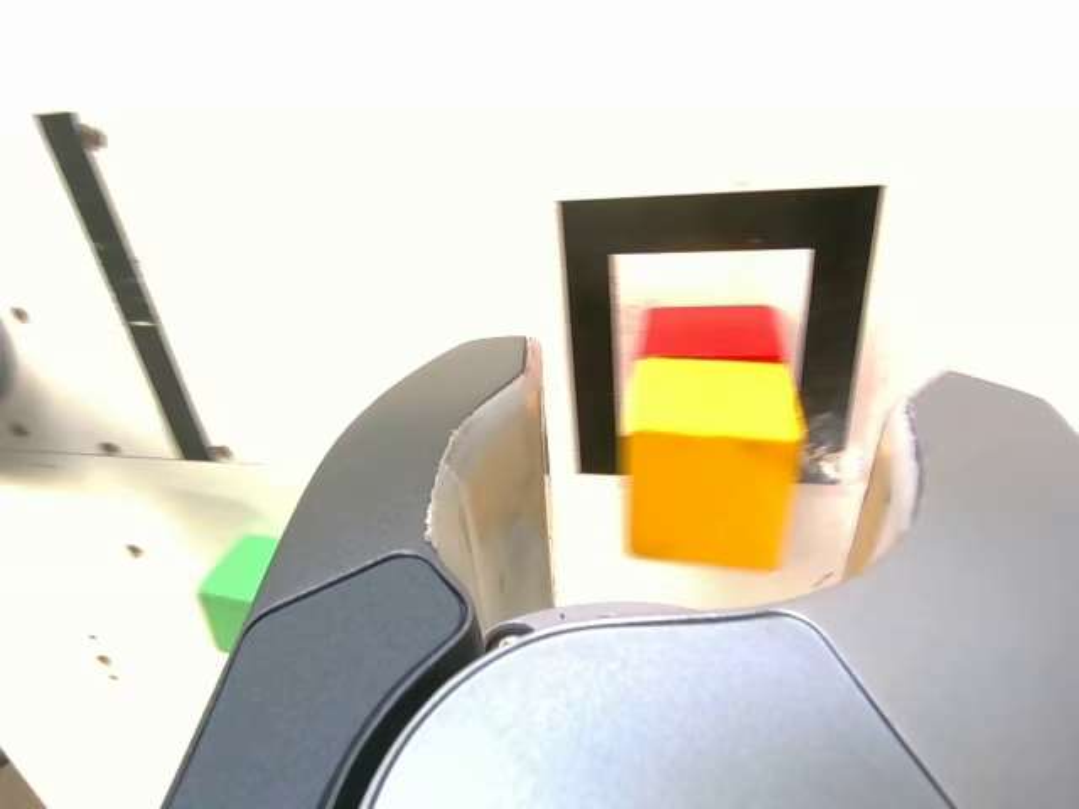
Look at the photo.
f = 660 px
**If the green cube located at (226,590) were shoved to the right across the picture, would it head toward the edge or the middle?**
the middle

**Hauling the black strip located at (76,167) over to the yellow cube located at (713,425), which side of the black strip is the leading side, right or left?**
right

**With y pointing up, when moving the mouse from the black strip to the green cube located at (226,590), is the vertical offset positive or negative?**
negative

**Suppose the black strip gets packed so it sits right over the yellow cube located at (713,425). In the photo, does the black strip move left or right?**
right

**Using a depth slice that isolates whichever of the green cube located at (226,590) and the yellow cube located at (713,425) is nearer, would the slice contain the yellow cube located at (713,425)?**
yes

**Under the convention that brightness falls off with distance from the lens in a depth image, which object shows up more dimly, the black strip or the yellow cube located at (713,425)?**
the black strip

